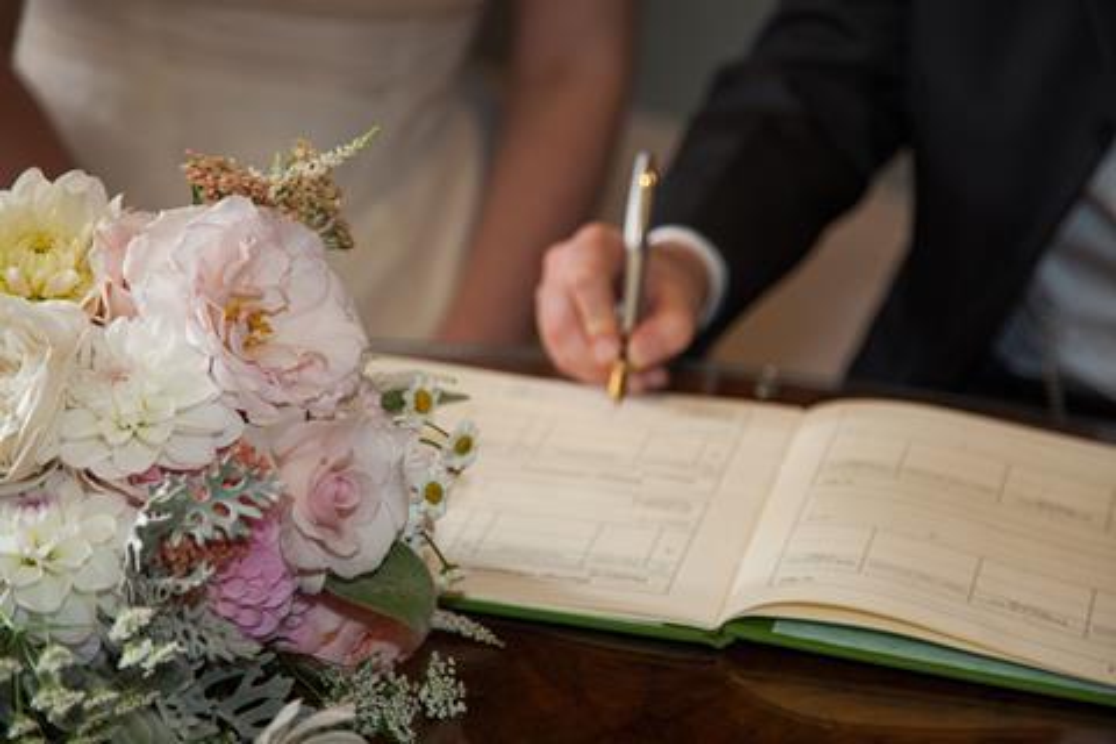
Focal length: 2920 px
Query: With the gripper opened to 0.02 m, will the pen at (633, 263) fit between the fingers? (yes/no)
Result: Yes
Query: Ignore everything else; how wide is the white dahlia at (142, 405)?
Result: 0.07 m
Query: What's the span of the pen at (633, 263) along its longest direction?
Result: 0.13 m
Query: How far are the pen at (633, 263) and the white dahlia at (142, 405) from each other?
Result: 0.49 m
